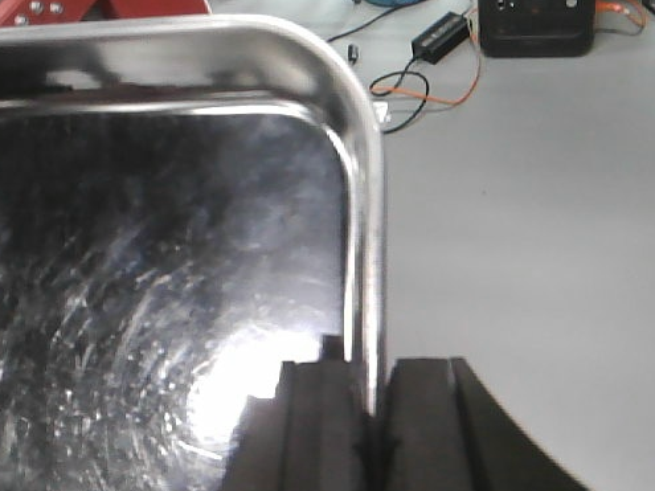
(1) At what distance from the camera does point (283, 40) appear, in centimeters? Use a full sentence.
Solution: The distance between the lens and point (283, 40) is 19.5 cm.
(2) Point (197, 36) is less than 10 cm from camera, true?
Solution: no
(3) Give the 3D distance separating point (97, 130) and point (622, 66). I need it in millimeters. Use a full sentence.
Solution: Going straight from point (97, 130) to point (622, 66) covers 1702 mm.
